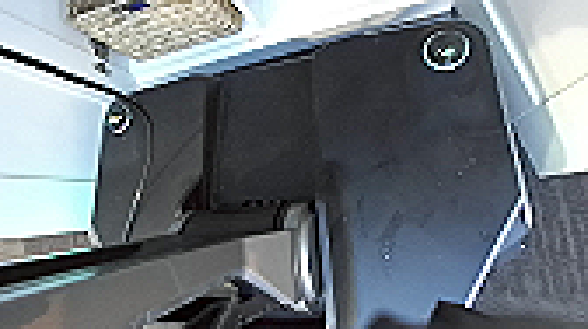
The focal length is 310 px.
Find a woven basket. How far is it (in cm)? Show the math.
Location: (155, 22)
Opposite edges: (82, 31), (239, 31)
Span in the image = 239 - 82 = 157 px
True span ~ 32.5 cm
Distance from the camera = focal length * true span / span in the image = 310 * 32.5 / 157 = 64.2 cm
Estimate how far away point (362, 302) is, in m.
0.362
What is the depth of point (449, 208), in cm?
35.6
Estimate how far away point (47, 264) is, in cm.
20.3
